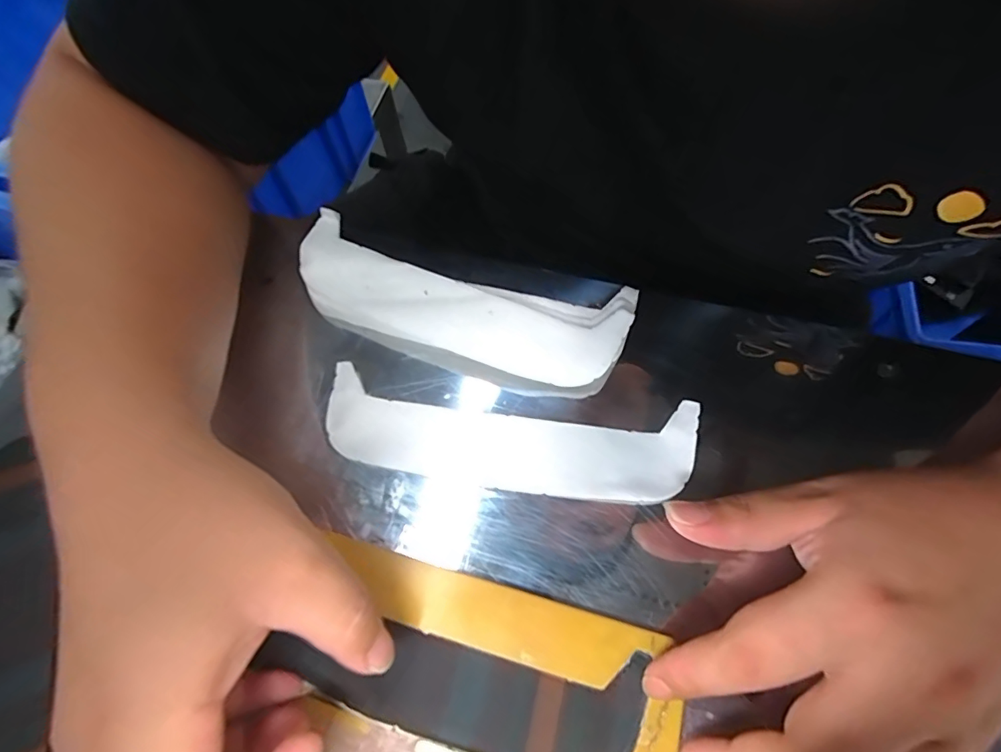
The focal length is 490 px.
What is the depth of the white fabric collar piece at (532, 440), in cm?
26.0
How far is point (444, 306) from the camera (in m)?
0.276
